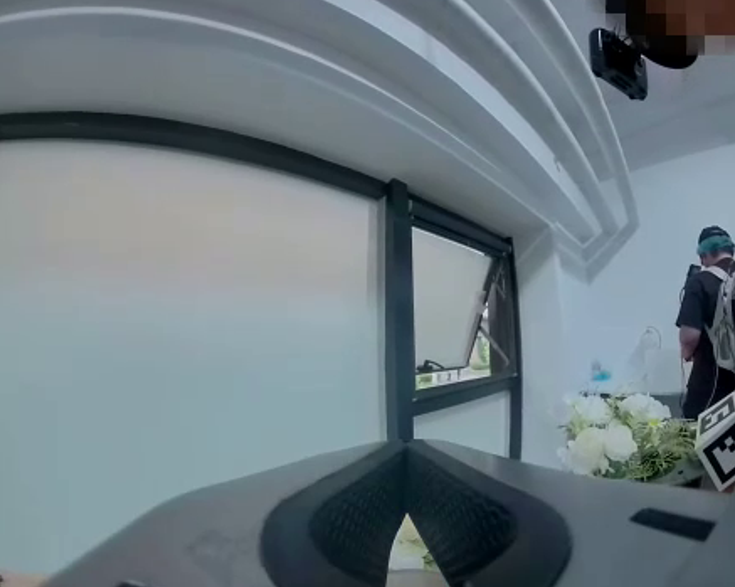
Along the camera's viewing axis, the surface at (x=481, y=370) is 4.7 feet out.
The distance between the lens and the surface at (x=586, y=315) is 5.2 feet.
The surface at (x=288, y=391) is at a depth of 2.4 feet.
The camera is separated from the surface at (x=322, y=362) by 2.6 feet.
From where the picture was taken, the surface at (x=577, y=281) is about 5.0 feet away.
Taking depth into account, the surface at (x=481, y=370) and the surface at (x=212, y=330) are 4.7 feet apart.
